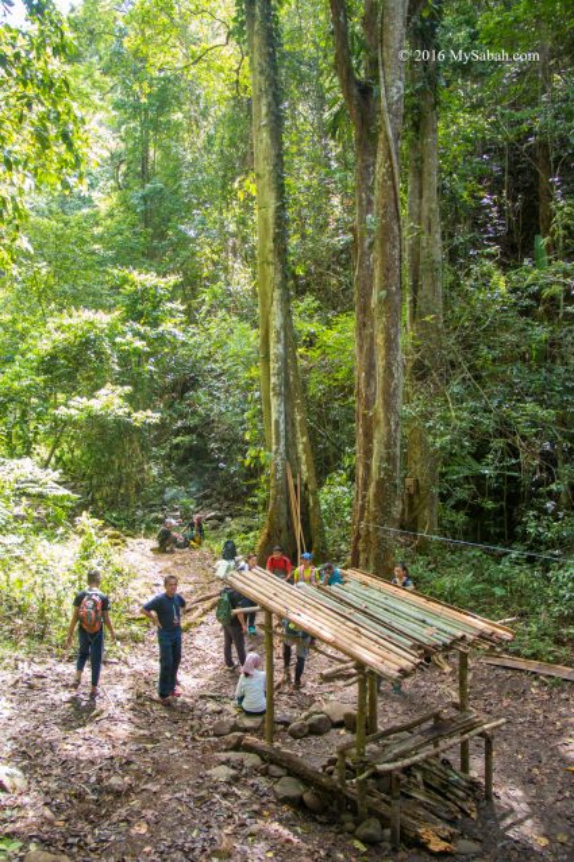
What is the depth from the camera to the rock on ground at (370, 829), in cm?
552.0
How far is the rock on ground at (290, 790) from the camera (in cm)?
594.1
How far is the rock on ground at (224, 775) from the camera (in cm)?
606.2
